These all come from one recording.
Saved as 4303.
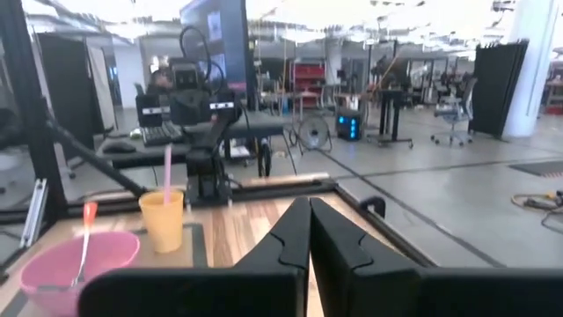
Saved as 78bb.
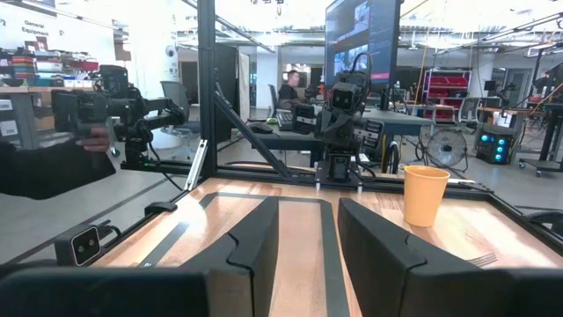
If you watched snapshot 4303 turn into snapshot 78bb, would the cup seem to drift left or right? Right
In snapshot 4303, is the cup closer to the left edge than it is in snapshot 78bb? Yes
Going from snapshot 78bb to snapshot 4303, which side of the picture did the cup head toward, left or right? Left
